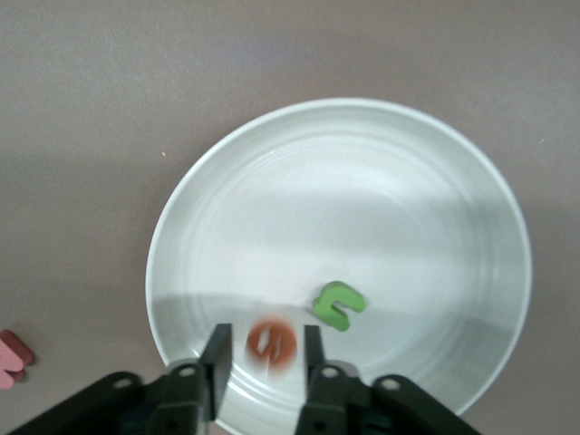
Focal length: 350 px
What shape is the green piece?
like a letter S
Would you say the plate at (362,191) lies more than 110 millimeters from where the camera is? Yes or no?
yes
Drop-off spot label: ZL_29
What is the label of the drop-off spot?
The drop-off spot label is ZL_29.
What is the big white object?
a plate
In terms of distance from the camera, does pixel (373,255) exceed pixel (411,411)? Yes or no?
yes
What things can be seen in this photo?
A white plate, a green letter-like piece, an orange ring-like piece, a pink piece at the left edge and black gripper fingers are on or above a grey-brown surface.
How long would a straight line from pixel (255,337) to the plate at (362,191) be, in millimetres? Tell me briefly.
About 93 millimeters.
